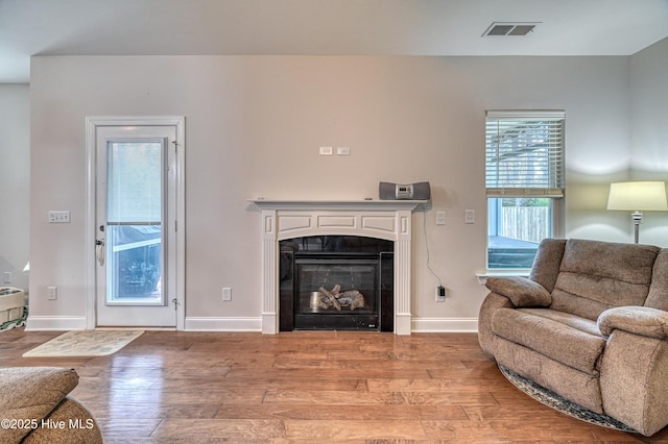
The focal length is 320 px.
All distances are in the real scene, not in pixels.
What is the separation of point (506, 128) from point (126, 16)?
3482 mm

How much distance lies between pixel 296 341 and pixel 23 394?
2135 mm

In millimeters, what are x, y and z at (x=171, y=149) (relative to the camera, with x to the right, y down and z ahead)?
(-1599, -715, 3176)

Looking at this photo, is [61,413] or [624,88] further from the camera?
[624,88]

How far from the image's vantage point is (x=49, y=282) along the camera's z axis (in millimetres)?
3184

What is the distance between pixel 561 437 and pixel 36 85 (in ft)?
16.3

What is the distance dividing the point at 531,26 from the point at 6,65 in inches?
198

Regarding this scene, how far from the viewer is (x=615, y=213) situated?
318cm

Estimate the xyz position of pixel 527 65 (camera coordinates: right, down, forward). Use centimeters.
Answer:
(191, -155, 318)

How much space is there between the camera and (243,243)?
3201 mm

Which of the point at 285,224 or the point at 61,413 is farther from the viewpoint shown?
the point at 285,224

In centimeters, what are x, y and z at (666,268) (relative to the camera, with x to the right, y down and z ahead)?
(213, 30, 207)

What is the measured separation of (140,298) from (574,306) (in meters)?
3.81

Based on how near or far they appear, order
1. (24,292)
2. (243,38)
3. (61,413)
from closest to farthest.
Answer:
(61,413) → (243,38) → (24,292)

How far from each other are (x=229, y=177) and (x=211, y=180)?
18 centimetres

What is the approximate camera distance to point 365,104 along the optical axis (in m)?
3.19

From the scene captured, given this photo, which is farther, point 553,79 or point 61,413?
point 553,79

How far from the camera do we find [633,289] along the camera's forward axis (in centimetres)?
220

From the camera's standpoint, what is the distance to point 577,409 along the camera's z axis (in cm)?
190

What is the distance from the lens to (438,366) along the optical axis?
2445mm

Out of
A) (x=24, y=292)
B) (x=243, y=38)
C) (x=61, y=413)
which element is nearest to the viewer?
(x=61, y=413)

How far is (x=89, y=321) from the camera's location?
125 inches

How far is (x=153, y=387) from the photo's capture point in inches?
83.9
